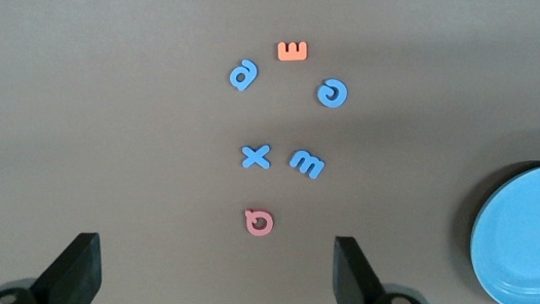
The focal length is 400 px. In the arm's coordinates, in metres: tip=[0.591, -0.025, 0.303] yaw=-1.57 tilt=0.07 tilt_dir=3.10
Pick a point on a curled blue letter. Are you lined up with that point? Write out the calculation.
Curled blue letter: pixel (244, 74)
Where the gripper would land: (234, 117)
Error right in the picture ≈ 0.013 m
Error up in the picture ≈ 0.052 m
Picture right, in the arm's axes = (cos(yaw), sin(yaw)) = (cos(-1.57), sin(-1.57)) = (0.001, -1.000)
Picture up, in the arm's axes = (-sin(yaw), cos(yaw)) = (1.000, 0.001)
Move = error right × picture right + error up × picture up = 0.013 × (0.001, -1.000) + 0.052 × (1.000, 0.001) = (0.052, -0.013) m
New position = tip + move = (0.591, -0.025) + (0.052, -0.013) = (0.643, -0.038) m
Distance to move = √(0.052² + (-0.013)²) = 0.054 m
Lined up (within 0.02 m)? 0.054 ≥ 0.02, so no
